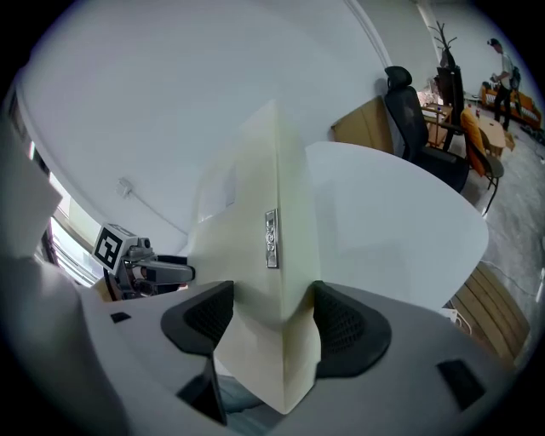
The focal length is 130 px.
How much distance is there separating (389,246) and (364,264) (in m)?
0.04

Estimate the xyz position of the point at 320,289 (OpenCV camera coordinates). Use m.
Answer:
(0.030, 0.045, 0.073)

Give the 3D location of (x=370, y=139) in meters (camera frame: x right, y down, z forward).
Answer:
(0.680, -0.559, 0.703)

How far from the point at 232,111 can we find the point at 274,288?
658 millimetres

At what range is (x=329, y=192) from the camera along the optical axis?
0.27m

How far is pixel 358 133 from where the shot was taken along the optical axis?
658 mm

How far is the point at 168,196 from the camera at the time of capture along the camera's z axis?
54.8 centimetres

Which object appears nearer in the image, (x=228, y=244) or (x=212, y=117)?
(x=228, y=244)

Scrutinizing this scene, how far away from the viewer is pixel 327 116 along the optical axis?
0.57 meters

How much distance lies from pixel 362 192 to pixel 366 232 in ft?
0.29

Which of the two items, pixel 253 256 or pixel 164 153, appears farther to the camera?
pixel 164 153

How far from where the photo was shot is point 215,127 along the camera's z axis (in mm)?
468

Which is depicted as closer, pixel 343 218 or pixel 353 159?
pixel 343 218

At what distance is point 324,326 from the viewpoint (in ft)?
0.21

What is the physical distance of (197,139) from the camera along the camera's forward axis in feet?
1.54

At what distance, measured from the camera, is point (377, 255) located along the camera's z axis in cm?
14.3

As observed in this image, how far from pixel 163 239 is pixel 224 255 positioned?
0.85 m
